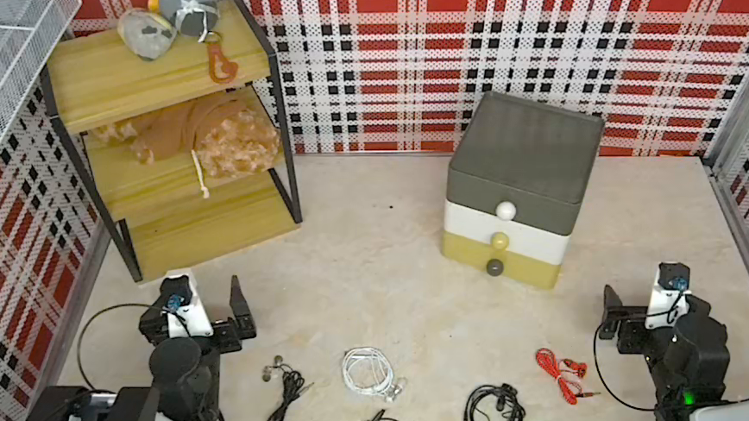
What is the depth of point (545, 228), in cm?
94.5
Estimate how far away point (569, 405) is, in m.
0.92
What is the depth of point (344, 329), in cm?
100.4
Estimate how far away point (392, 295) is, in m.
1.05
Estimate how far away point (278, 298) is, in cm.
103.3
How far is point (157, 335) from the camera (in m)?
0.81
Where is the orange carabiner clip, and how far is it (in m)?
(222, 72), 0.868 m
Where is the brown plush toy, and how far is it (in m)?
(225, 137), 0.898 m
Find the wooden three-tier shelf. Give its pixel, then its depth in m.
(191, 161), 0.955 m
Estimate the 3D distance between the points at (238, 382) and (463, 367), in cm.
33.9
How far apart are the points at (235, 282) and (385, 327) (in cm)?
25.5
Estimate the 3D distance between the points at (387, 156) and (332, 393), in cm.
51.8
